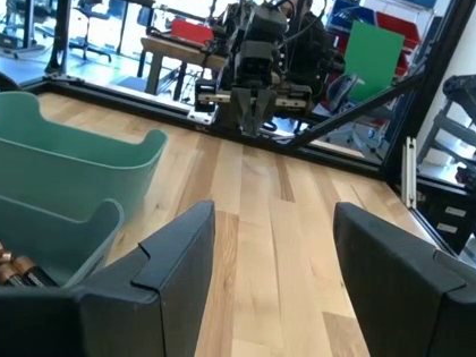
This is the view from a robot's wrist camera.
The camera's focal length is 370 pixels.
With respect to the gripper tips, the lateral displacement of the teal plastic bin @ (26,158) is 20.4 cm to the left.
From the lens, the teal plastic bin @ (26,158) is about 32.3 cm away.
